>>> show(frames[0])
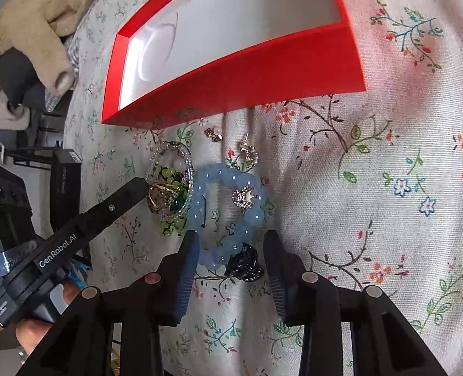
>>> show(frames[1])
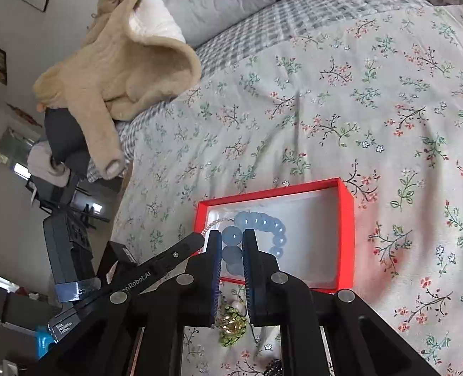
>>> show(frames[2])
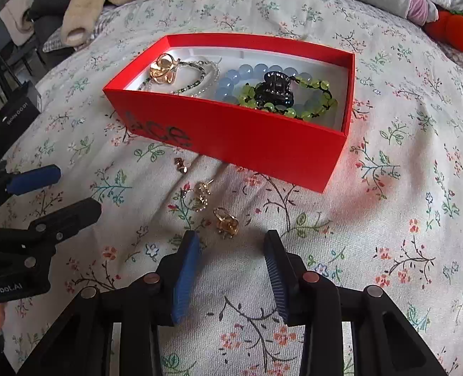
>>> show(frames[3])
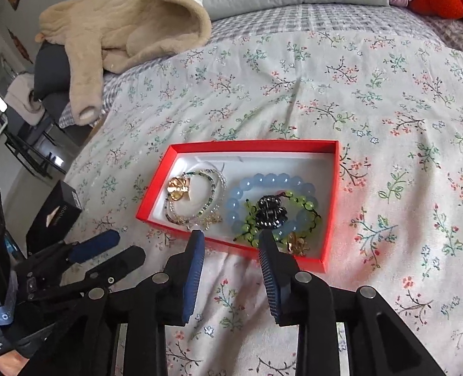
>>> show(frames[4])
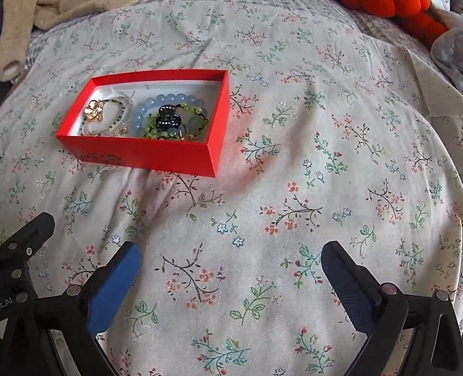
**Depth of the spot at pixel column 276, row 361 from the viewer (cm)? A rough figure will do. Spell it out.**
fourteen centimetres

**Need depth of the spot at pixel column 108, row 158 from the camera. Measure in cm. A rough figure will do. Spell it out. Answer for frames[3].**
thirty-eight centimetres

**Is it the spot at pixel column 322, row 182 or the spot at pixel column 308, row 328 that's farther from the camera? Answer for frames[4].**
the spot at pixel column 322, row 182

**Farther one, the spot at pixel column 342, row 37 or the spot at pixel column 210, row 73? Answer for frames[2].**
the spot at pixel column 342, row 37

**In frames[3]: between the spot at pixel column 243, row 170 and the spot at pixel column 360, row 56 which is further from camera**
the spot at pixel column 360, row 56

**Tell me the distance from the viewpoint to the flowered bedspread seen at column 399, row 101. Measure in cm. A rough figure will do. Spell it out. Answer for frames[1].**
twenty centimetres

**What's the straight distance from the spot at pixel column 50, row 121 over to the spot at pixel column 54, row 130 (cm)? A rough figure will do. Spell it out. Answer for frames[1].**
seven centimetres

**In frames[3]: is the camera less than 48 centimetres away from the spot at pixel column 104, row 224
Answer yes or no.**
yes

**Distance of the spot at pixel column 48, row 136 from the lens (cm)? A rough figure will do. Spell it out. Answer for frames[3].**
two hundred seventeen centimetres

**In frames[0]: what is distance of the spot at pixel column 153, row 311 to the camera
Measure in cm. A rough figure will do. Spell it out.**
seven centimetres

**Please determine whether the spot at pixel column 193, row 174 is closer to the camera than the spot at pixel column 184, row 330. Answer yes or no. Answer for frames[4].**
no

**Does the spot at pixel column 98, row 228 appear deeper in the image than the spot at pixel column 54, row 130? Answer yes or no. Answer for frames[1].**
yes

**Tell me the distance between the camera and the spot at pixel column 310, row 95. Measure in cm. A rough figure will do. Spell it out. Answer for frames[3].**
twenty-eight centimetres

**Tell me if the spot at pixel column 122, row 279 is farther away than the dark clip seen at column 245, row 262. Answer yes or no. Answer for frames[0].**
yes

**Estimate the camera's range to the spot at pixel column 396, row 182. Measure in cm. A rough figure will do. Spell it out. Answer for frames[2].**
thirteen centimetres

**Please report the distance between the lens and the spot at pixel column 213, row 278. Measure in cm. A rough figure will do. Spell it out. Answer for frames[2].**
eleven centimetres

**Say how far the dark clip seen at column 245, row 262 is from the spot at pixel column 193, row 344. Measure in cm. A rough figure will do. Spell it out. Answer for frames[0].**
eleven centimetres

